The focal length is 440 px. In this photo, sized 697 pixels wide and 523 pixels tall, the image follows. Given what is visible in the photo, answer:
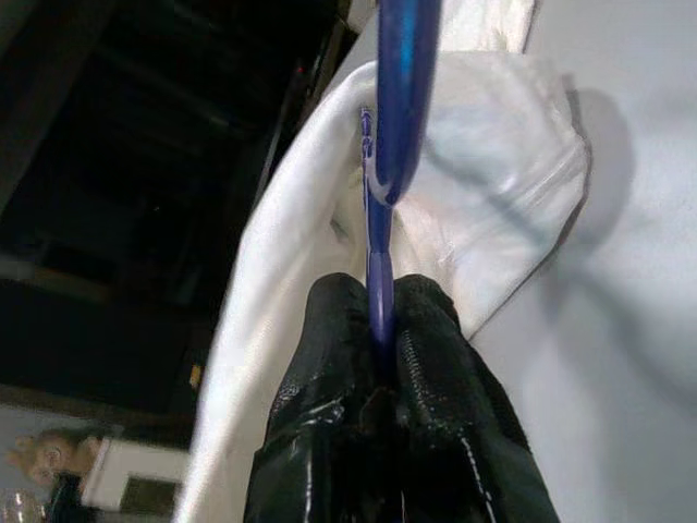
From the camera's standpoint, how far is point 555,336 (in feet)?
0.628

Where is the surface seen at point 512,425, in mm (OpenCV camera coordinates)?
(23, 24, 60)

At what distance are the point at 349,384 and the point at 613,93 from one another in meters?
0.216

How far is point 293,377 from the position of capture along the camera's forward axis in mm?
68

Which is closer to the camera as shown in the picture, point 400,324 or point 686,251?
point 400,324

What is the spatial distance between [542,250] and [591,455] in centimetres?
9.0

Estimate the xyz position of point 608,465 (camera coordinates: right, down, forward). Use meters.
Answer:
(0.092, 0.074, 0.154)

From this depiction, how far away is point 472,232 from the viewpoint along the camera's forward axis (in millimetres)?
220

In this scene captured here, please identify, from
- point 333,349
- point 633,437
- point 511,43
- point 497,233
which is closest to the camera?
point 333,349

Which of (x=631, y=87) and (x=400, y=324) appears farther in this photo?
(x=631, y=87)

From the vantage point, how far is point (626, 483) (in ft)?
0.483

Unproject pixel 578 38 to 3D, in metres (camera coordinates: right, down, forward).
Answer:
(0.130, -0.122, 0.246)

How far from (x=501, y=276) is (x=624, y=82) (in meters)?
0.107

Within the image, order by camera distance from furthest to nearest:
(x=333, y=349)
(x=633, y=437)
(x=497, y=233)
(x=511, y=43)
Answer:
(x=511, y=43), (x=497, y=233), (x=633, y=437), (x=333, y=349)

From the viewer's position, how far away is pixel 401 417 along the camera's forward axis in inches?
2.52

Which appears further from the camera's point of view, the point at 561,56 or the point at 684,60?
the point at 561,56

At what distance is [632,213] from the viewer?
0.591 feet

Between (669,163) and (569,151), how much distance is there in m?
0.040

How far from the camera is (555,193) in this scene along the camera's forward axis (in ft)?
0.670

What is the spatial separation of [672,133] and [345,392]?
188mm

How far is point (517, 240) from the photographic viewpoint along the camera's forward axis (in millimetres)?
211

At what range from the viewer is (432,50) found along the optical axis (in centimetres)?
5.3

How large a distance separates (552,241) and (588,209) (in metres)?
0.021
